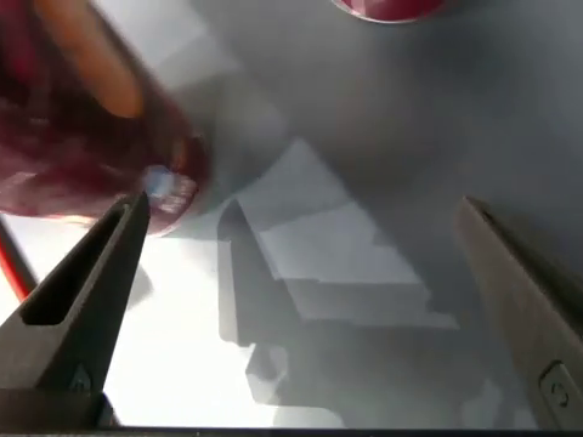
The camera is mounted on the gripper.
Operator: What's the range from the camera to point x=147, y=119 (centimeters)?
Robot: 13.0
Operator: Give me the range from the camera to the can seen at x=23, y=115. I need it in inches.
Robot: 3.3
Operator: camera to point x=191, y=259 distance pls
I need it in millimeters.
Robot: 188
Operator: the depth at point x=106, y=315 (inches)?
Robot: 3.5
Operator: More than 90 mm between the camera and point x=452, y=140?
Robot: Yes.
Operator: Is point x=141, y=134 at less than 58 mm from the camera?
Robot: No.
